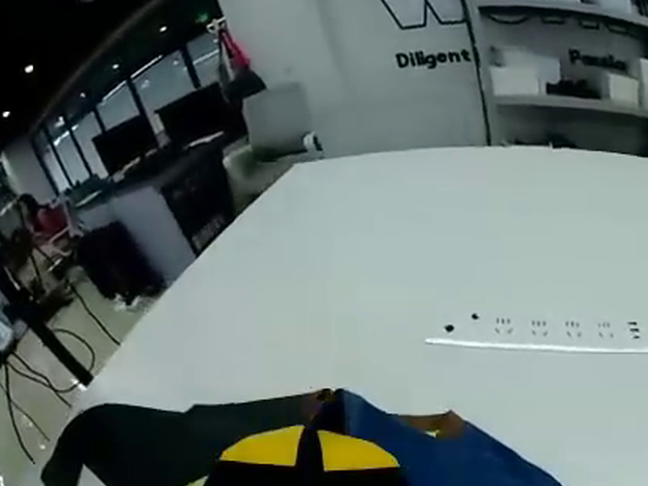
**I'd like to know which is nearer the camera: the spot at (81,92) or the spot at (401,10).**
The spot at (401,10) is nearer the lens.

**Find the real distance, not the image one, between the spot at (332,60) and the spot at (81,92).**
That's roughly 3.94 metres.

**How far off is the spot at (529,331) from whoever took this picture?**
Roughly 0.29 metres from the viewpoint.

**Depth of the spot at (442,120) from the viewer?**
Roughly 2.18 metres from the viewpoint.

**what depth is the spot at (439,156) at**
About 0.76 metres.

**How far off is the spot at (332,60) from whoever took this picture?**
The spot at (332,60) sits about 2.07 metres away.

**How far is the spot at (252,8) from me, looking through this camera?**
Its depth is about 1.97 metres.

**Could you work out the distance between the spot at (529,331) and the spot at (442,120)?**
Roughly 2.22 metres in a straight line.

